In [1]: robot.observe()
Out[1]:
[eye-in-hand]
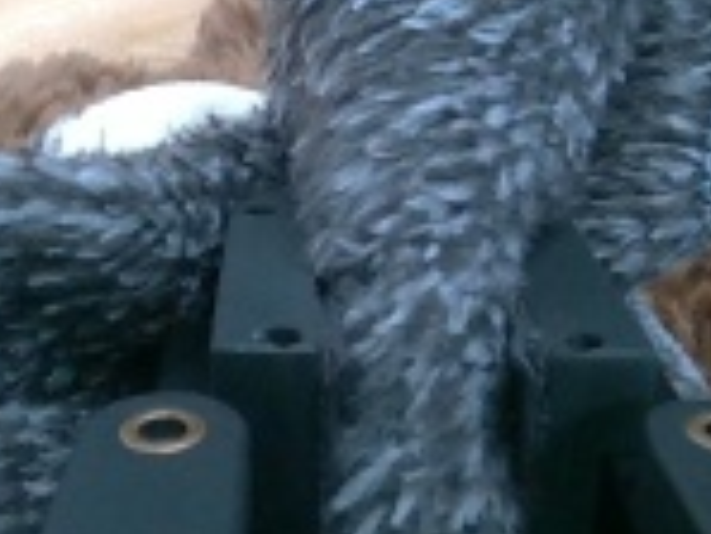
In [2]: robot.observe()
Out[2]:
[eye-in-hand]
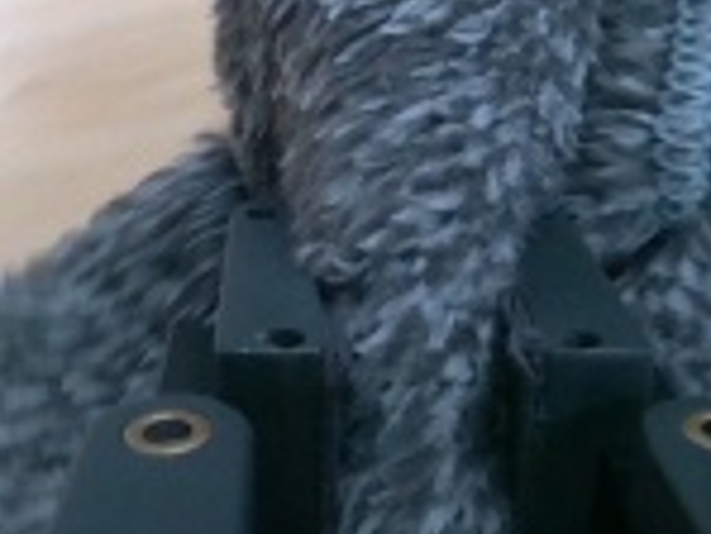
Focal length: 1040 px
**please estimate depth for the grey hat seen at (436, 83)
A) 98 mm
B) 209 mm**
A) 98 mm

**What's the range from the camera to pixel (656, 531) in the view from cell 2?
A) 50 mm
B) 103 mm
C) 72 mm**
C) 72 mm

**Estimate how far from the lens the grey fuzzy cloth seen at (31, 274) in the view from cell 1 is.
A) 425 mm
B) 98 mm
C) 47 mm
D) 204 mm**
B) 98 mm

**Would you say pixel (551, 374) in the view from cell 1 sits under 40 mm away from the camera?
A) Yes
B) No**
B) No

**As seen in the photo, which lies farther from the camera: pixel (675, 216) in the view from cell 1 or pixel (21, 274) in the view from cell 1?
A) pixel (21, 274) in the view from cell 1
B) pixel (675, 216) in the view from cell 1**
B) pixel (675, 216) in the view from cell 1

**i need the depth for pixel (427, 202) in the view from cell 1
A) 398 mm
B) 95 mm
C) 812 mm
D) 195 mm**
B) 95 mm

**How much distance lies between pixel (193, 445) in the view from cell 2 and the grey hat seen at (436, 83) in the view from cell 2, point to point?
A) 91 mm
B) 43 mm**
B) 43 mm

